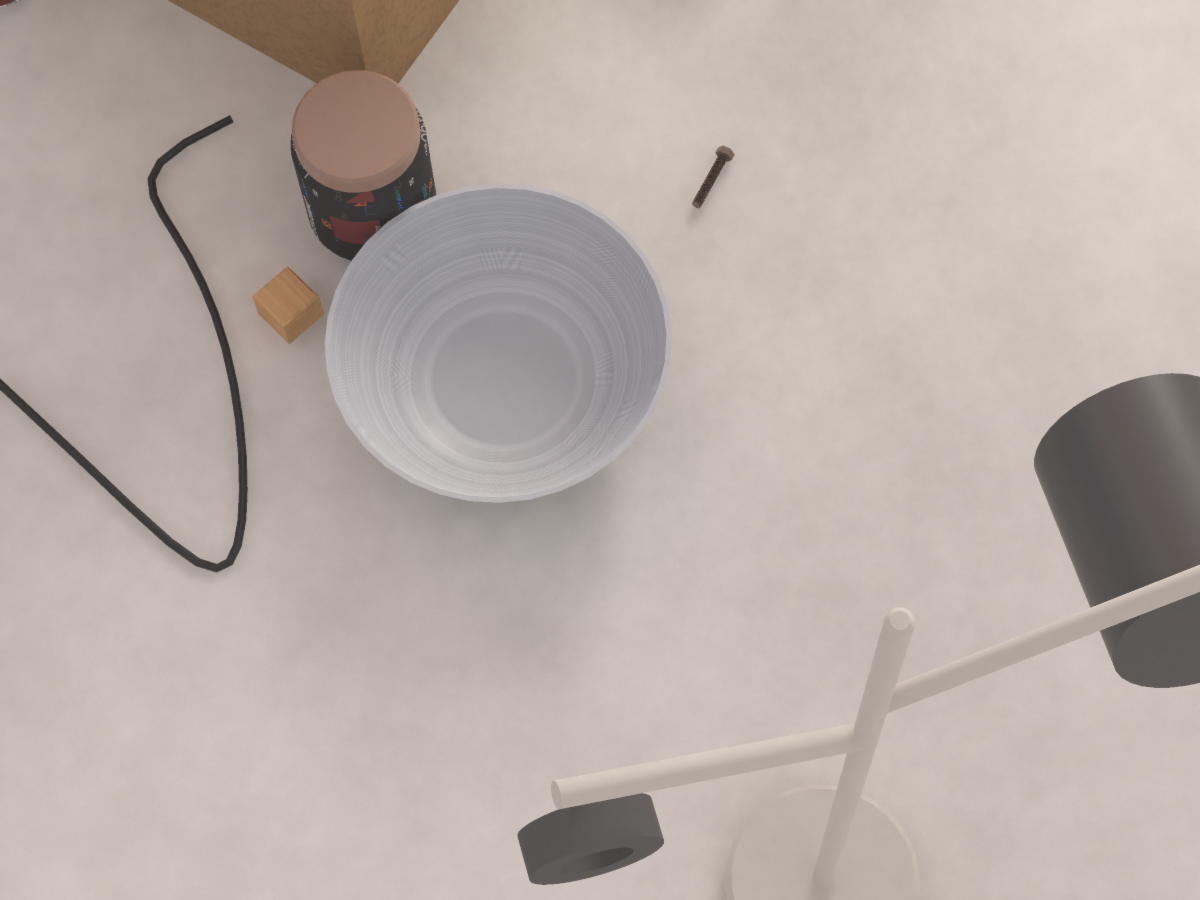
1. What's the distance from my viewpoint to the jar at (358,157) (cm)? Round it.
Looks like 143 centimetres.
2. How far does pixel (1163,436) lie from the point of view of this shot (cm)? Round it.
It's 106 centimetres away.
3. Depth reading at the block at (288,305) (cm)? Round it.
Roughly 148 centimetres.
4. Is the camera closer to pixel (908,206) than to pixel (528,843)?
No.
